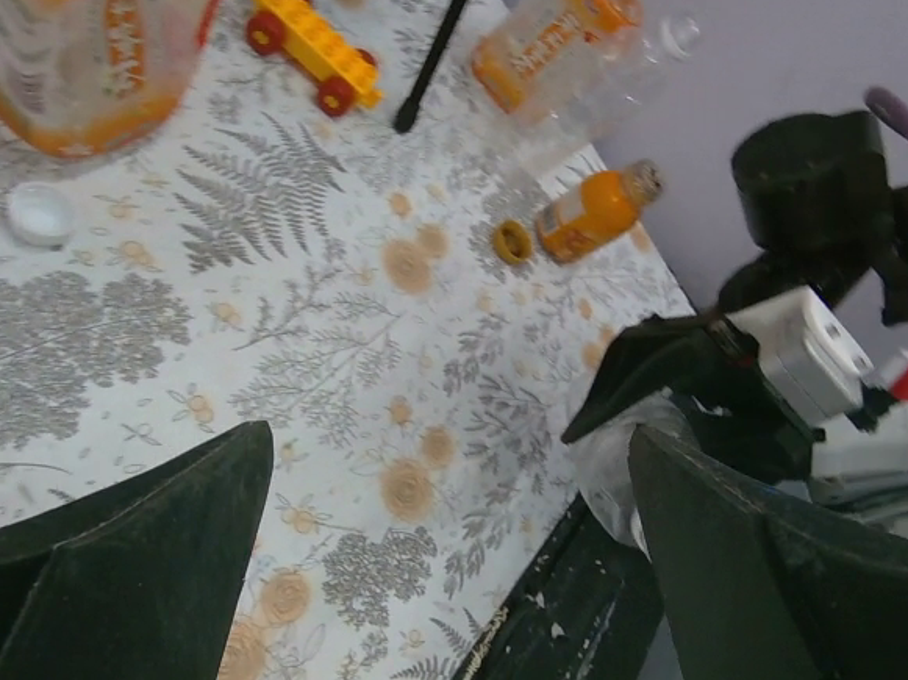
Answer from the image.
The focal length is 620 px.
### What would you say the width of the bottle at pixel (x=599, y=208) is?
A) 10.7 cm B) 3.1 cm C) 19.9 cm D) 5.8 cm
D)

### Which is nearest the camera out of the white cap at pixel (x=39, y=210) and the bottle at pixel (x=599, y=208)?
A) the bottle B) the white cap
B)

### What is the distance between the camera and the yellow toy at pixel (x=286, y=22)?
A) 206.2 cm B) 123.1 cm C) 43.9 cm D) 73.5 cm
C)

